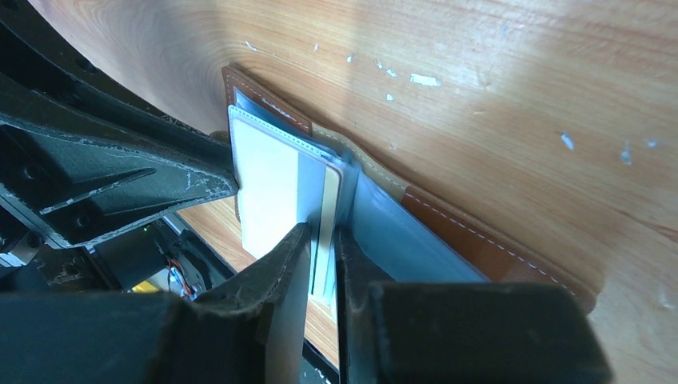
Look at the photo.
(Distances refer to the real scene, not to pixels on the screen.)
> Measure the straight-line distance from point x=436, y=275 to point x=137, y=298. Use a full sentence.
Taking depth into account, point x=436, y=275 and point x=137, y=298 are 102 millimeters apart.
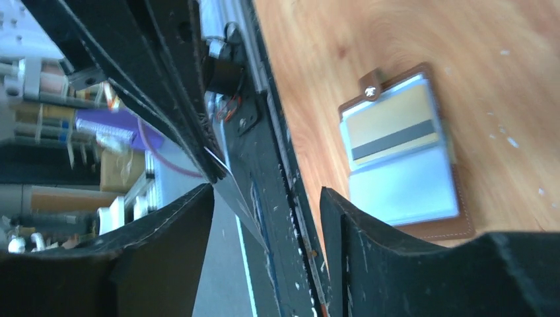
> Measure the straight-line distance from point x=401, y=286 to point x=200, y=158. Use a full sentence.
Taking depth into account, point x=401, y=286 and point x=200, y=158 are 120 millimeters apart.
